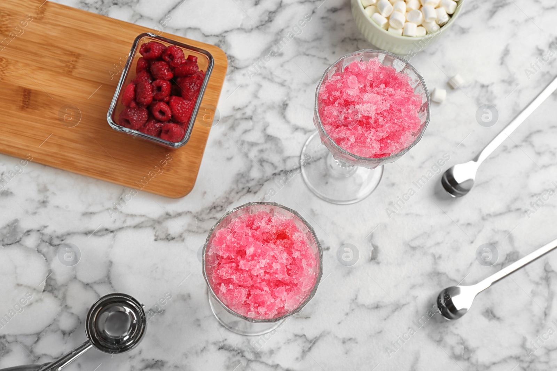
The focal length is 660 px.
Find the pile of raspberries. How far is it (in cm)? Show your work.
Pixel: (162, 92)
Edge pixels: (150, 134), (174, 45)
Apparent size = √((174 - 150)² + (134 - 45)²) = 92 px
Real size ≈ 8.4 cm
Distance = focal length × real size / apparent size = 660 × 8.4 / 92 = 60.3 cm
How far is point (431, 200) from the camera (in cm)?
64.8
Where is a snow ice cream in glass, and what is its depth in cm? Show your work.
Pixel: (362, 124)
Edge pixels: (322, 198), (398, 57)
Apparent size = √((398 - 322)² + (198 - 57)²) = 160 px
Real size ≈ 14.0 cm
Distance = focal length × real size / apparent size = 660 × 14.0 / 160 = 57.8 cm
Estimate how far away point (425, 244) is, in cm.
64.3
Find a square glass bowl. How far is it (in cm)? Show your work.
Pixel: (131, 74)
Edge pixels: (123, 131), (188, 45)
Apparent size = √((188 - 123)² + (131 - 45)²) = 108 px
Real size ≈ 10.0 cm
Distance = focal length × real size / apparent size = 660 × 10.0 / 108 = 61.1 cm
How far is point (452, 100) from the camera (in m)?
0.659
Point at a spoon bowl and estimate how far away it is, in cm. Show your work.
Pixel: (455, 301)
Edge pixels: (439, 311), (476, 288)
Apparent size = √((476 - 439)² + (311 - 288)²) = 44 px
Real size ≈ 4.0 cm
Distance = focal length × real size / apparent size = 660 × 4.0 / 44 = 60.0 cm
